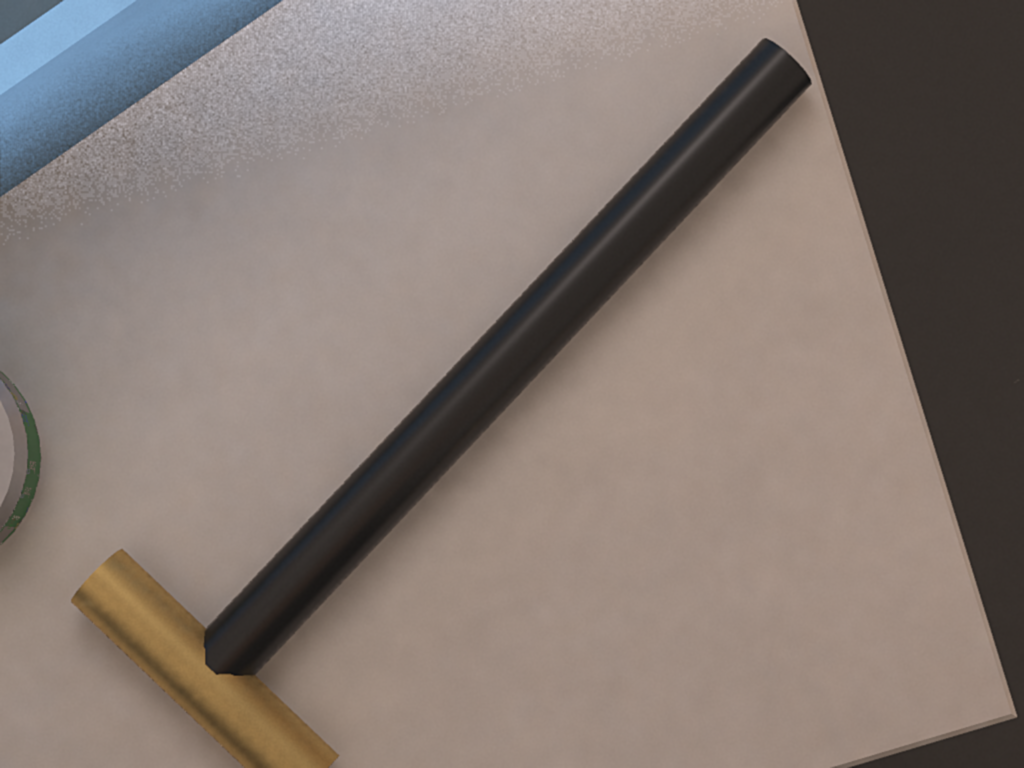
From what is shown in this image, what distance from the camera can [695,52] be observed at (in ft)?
3.32

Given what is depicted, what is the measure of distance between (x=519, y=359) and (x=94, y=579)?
0.17 metres

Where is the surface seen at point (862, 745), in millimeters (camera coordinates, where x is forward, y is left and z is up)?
(991, -129, -133)

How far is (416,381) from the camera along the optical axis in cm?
100.3

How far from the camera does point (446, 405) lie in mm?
977

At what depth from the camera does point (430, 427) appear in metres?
0.98

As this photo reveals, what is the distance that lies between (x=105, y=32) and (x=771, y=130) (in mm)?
258

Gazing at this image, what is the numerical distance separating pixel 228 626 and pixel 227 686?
0.071 ft

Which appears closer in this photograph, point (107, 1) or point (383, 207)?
point (107, 1)

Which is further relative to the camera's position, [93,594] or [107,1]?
[93,594]

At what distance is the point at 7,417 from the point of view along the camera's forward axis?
3.177 feet

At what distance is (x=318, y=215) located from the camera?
1.01m

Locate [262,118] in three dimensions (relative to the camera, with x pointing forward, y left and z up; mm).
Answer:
(1011, 94, 100)

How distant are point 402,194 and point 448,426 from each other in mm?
94

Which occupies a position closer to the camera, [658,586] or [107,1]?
[107,1]

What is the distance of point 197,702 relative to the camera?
97.0 cm

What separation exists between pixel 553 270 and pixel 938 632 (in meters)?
0.20

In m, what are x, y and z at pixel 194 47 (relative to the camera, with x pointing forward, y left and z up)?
(0.994, 0.117, 0.124)

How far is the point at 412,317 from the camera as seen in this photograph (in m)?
1.00

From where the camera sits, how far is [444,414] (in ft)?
3.20

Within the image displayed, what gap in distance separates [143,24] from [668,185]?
199 mm
